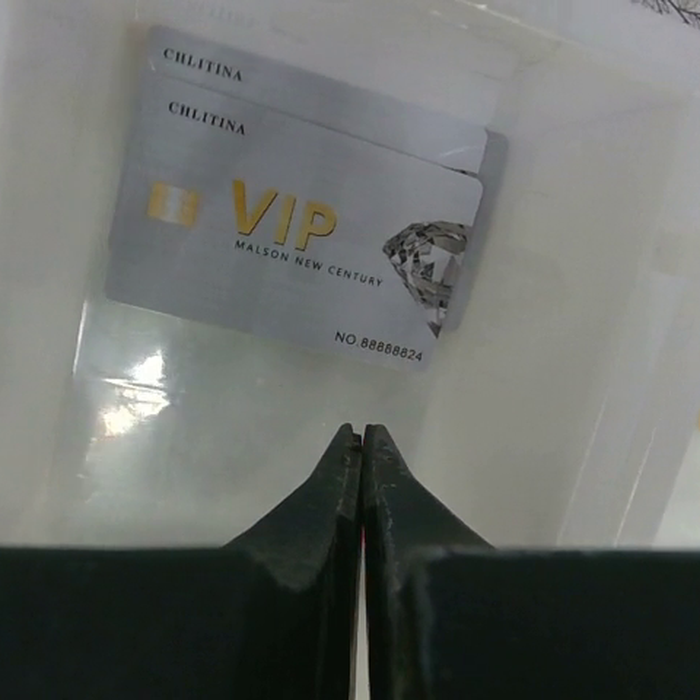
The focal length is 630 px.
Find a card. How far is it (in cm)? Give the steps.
Location: (293, 229)
Edges: (122, 183), (458, 274)
Apparent span = √((458 − 122)² + (274 − 183)²) = 348 px
Physical span ≈ 8.7 cm
Distance from the camera = focal length × physical span ÷ apparent span = 630 × 8.7 ÷ 348 = 15.8 cm
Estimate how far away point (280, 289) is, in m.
0.162
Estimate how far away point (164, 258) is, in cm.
15.6
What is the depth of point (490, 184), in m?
0.163
